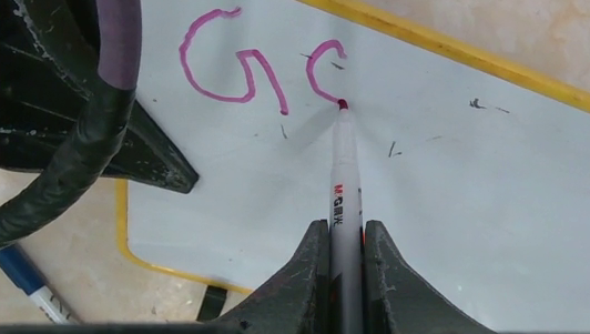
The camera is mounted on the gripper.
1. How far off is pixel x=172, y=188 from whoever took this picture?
231 millimeters
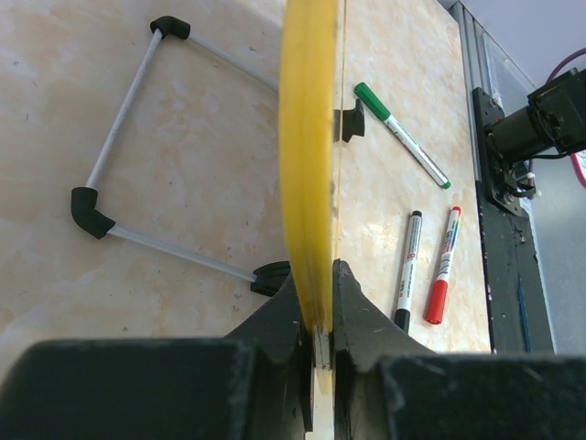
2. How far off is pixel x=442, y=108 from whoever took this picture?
480 millimeters
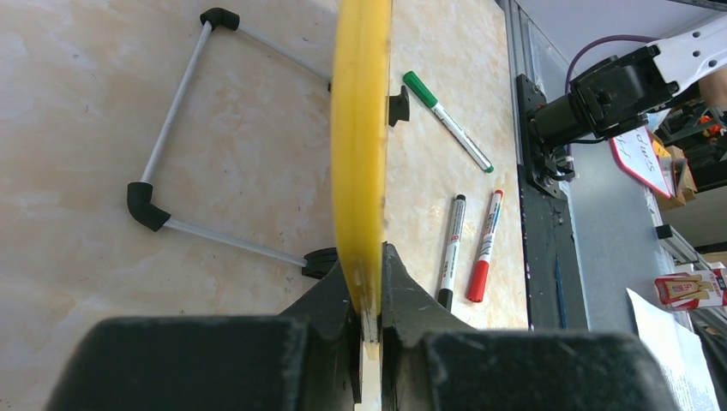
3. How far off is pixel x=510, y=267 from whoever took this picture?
384 millimeters
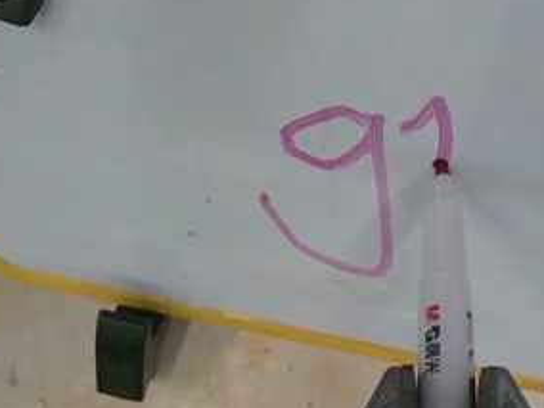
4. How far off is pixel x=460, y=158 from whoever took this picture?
177 millimeters
